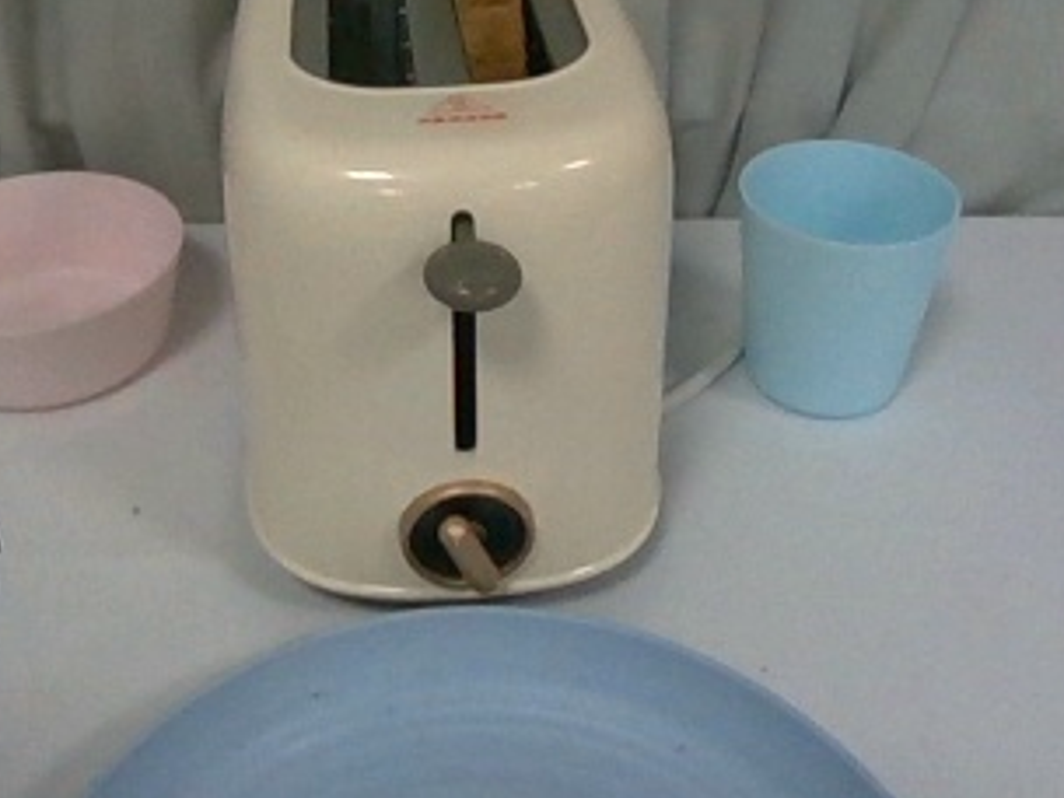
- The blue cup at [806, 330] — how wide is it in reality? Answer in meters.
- 0.06 meters
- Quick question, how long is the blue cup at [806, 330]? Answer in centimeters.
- 10 centimeters
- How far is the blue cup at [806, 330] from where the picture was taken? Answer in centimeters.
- 48 centimeters
